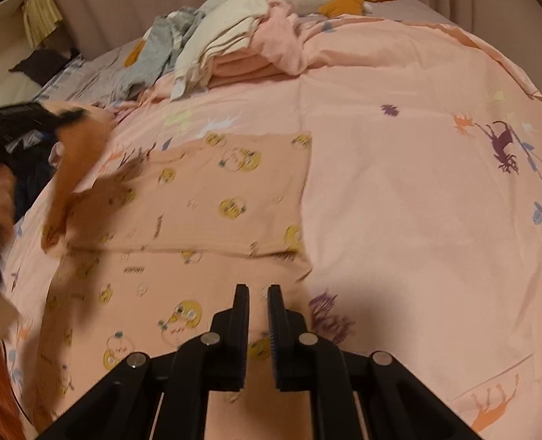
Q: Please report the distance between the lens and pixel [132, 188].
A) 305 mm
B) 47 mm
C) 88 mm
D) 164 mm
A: A
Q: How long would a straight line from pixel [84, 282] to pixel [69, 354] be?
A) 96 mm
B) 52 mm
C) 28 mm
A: A
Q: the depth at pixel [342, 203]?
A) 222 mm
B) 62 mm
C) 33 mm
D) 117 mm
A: A
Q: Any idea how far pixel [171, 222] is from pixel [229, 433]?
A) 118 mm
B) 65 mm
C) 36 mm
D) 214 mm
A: D
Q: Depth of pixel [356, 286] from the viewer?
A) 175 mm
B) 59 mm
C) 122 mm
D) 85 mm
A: A
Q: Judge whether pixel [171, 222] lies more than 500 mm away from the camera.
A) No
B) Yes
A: A
